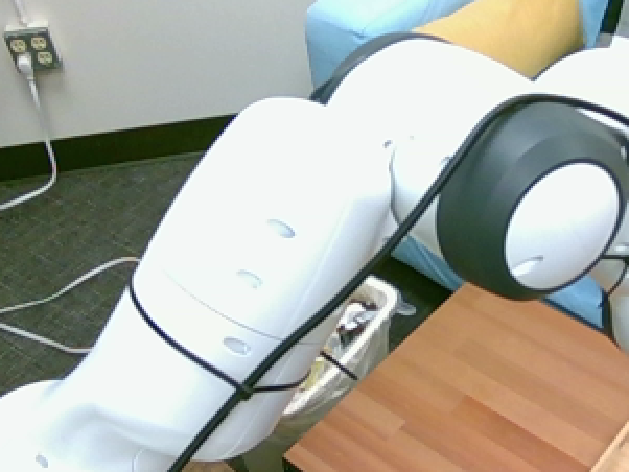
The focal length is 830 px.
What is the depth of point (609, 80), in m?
0.49
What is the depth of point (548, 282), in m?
0.42
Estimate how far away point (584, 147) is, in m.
0.40
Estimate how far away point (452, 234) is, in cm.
41.5
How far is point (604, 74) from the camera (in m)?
0.49
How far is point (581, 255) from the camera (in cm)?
41.7
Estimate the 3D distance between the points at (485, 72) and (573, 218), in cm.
10.4
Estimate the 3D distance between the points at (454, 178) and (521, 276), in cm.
5.9
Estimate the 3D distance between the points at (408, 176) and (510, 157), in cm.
6.7
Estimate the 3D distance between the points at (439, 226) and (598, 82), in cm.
14.8
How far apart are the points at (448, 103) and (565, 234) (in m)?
0.10
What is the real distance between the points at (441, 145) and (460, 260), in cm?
6.0
